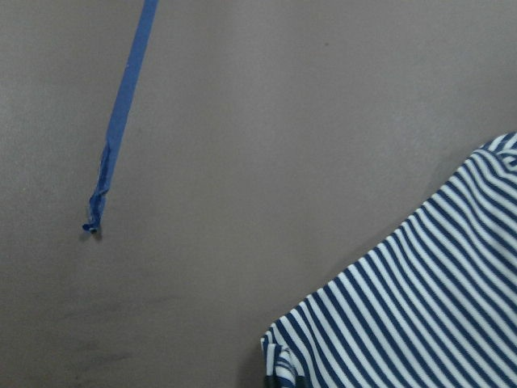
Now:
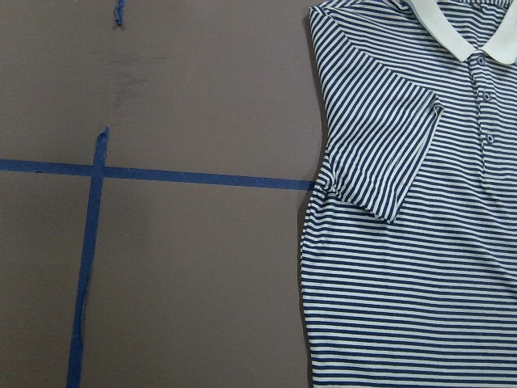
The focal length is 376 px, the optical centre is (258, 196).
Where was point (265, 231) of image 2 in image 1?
out of view
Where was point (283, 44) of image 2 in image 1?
out of view
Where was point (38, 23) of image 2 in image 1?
out of view
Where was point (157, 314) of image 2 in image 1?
out of view
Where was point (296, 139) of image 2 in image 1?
out of view
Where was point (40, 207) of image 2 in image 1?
out of view
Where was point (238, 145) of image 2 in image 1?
out of view
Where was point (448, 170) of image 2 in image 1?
out of view
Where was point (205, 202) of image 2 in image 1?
out of view
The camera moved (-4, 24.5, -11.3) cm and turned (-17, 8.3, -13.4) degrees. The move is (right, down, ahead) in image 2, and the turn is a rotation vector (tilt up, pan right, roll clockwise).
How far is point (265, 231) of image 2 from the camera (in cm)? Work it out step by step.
In image 1: out of view, so can't triangulate
Depth ~ 27.0 cm
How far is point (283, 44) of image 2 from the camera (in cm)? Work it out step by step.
In image 1: out of view, so can't triangulate
Depth ~ 29.5 cm
